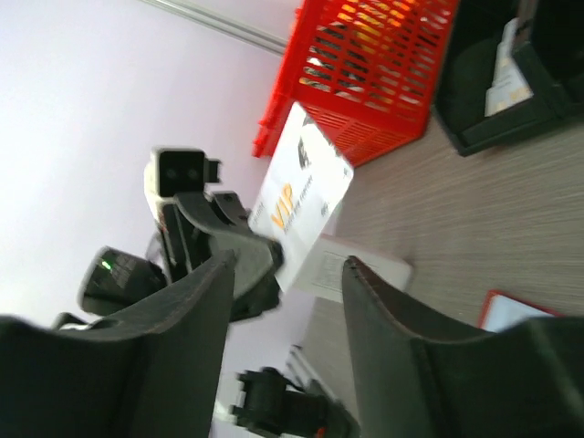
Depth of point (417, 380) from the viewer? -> Roughly 6.2 cm.
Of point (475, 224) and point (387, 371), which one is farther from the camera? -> Point (475, 224), I'd say.
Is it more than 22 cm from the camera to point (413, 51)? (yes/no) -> Yes.
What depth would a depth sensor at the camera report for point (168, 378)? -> About 7.5 cm.
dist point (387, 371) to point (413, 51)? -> I'd say 56.9 cm.
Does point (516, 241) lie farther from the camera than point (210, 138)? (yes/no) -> No.
